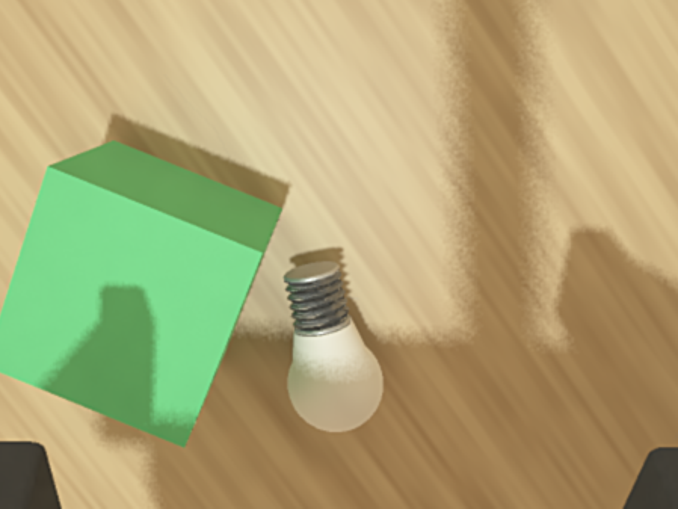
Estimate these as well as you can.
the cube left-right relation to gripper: left
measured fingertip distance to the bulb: 2.8 inches
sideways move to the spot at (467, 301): right 1.5 inches
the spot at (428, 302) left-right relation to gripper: right
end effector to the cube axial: 2.0 inches
